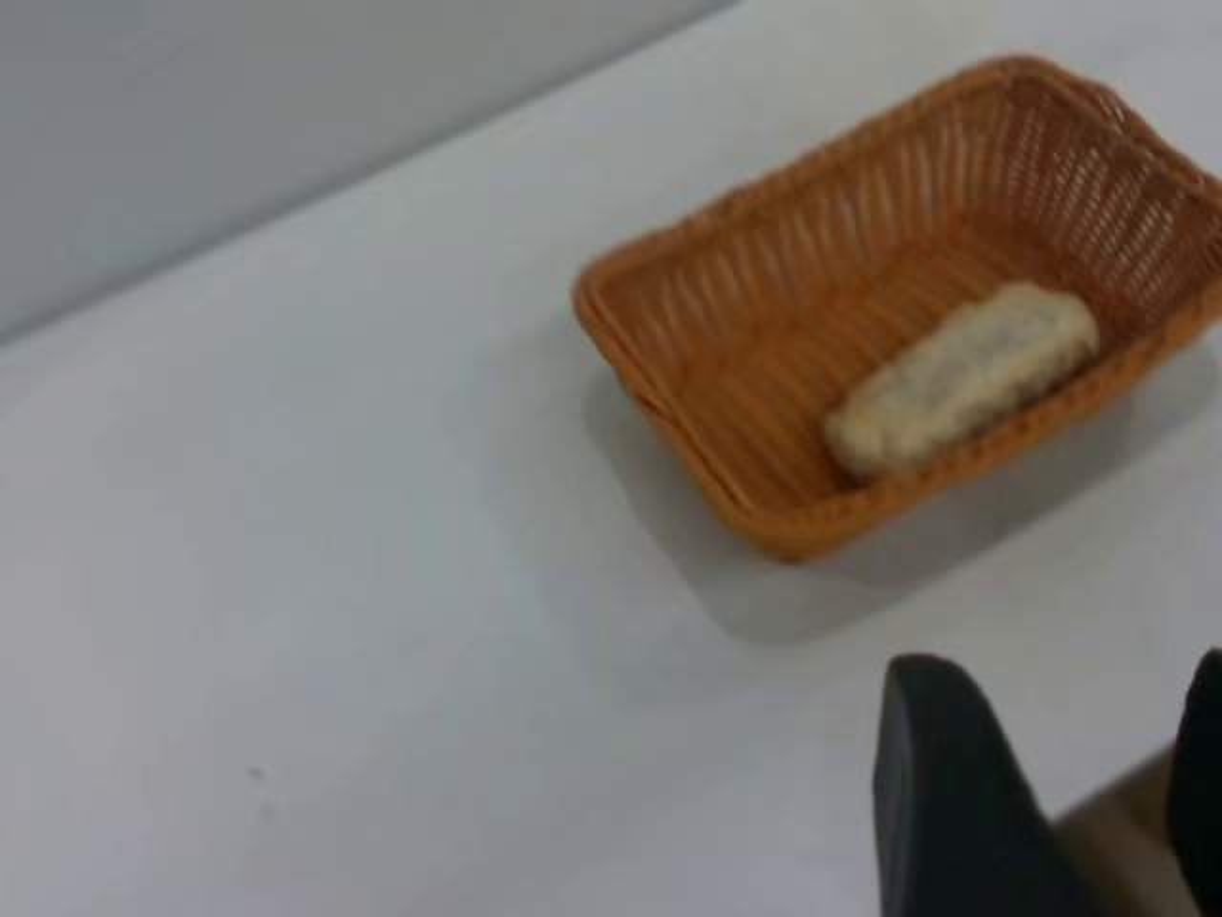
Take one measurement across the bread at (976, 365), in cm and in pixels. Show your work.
Physical size ≈ 14.9 cm
Edges: (835, 458), (1080, 299)
Size in the image = sqrt((1080 - 835)^2 + (458 - 299)^2) = 292 px
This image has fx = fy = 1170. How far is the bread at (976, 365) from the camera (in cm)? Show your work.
Distance = focal length * physical size / size in the image = 1170 * 14.9 / 292 = 59.7 cm
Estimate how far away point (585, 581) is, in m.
0.586
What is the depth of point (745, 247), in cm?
62.2
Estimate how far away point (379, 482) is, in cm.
64.3
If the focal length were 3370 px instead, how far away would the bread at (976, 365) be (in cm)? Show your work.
Distance = focal length * physical size / size in the image = 3370 * 14.9 / 292 = 172.0 cm
